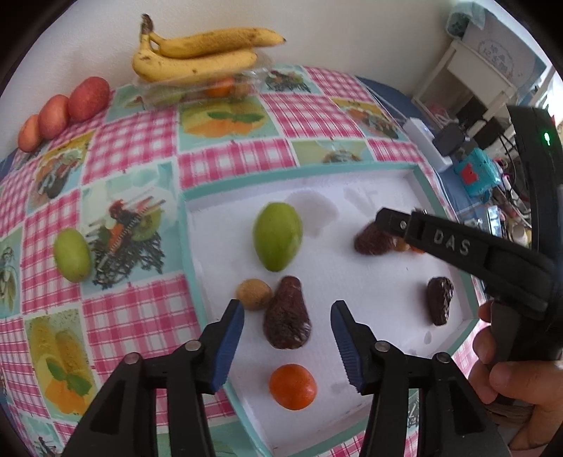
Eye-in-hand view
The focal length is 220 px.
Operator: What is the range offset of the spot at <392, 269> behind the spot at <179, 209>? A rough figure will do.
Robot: Approximately 57 millimetres
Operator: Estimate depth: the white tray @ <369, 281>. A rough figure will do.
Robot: Approximately 190 millimetres
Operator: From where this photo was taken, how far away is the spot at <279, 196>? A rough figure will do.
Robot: Approximately 198 millimetres
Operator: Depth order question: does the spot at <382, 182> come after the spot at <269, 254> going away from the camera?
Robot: Yes
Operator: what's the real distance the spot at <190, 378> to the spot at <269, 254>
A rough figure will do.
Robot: Approximately 105 millimetres
